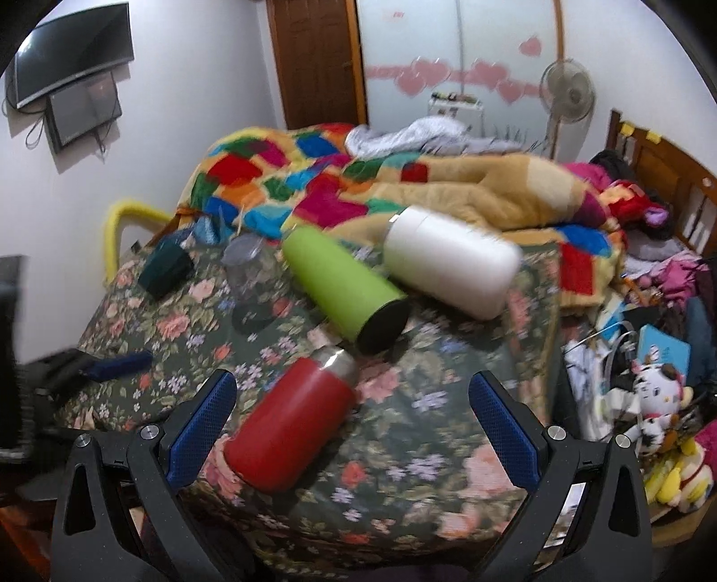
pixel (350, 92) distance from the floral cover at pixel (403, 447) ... 280.3 cm.
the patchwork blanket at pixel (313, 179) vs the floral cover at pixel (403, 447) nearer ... The floral cover.
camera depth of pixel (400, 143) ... 80.3 cm.
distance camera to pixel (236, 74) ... 162.4 cm.
